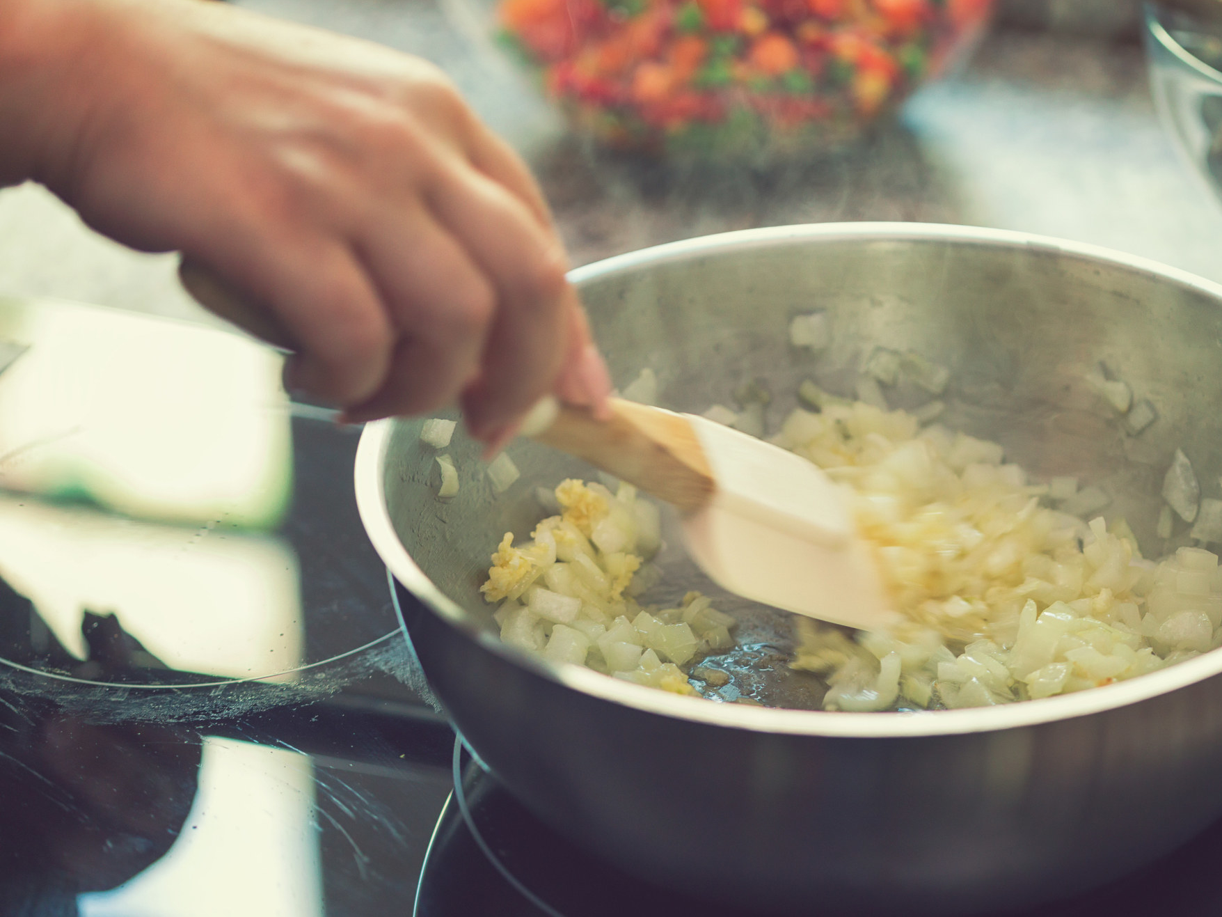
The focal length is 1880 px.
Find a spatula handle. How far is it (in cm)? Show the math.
Pixel: (555, 426)
Edge pixels: (179, 275), (715, 483)
Apparent span = sqrt((715 - 179)^2 + (483 - 275)^2) = 575 px
Real span ≈ 13.1 cm
Distance from the camera = focal length * real span / apparent span = 1880 * 13.1 / 575 = 42.8 cm
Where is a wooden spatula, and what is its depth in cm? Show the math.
Pixel: (705, 480)
Edge pixels: (186, 262), (895, 616)
Apparent span = sqrt((895 - 186)^2 + (616 - 262)^2) = 792 px
Real span ≈ 19.2 cm
Distance from the camera = focal length * real span / apparent span = 1880 * 19.2 / 792 = 45.6 cm
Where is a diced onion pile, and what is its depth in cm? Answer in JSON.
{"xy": [937, 566], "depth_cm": 50.7}
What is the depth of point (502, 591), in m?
0.481
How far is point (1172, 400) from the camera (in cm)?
50.9
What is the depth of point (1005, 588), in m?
0.506
